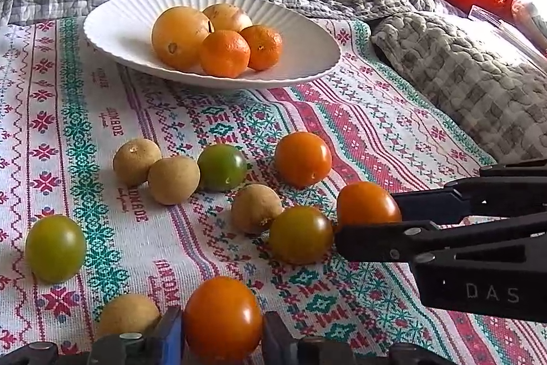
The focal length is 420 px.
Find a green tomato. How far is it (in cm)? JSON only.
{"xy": [56, 243], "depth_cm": 16.5}
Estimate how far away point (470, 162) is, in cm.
29.4
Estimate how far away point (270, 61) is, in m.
0.309
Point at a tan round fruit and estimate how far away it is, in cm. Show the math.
Location: (174, 178)
Endpoints: (148, 185), (200, 174)
Size in pixels = √((200 - 148)² + (185 - 174)²) = 53 px
Physical size ≈ 2.8 cm
Depth = focal length · physical size / size in pixels = 420 · 2.8 / 53 = 22.2 cm
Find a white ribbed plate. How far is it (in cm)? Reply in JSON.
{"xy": [118, 27], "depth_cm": 31.1}
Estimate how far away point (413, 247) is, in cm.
15.1
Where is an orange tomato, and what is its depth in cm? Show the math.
Location: (223, 314)
Endpoints: (222, 276), (222, 363)
Size in pixels = 363 - 276 = 87 px
Physical size ≈ 3.1 cm
Depth = focal length · physical size / size in pixels = 420 · 3.1 / 87 = 15.0 cm
